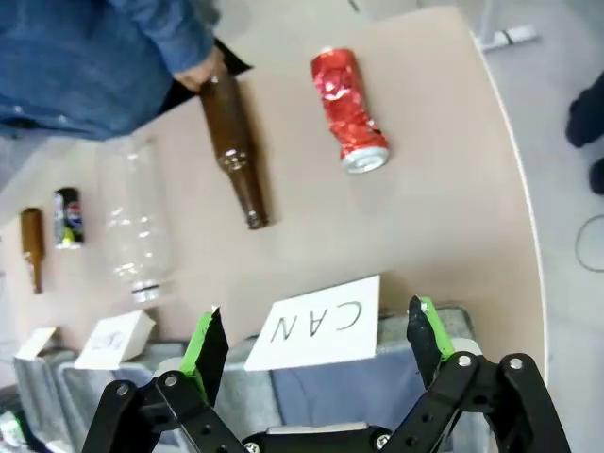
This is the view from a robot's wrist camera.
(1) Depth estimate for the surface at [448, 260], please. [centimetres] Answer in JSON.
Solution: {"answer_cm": 32.7}
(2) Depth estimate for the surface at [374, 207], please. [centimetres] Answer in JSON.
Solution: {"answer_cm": 37.3}
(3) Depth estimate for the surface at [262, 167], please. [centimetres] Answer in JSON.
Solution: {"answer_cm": 43.8}
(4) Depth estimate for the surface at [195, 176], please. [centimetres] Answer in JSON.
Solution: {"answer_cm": 49.9}
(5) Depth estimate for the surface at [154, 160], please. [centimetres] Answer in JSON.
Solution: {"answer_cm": 53.3}
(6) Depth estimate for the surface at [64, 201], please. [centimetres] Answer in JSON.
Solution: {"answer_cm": 60.3}
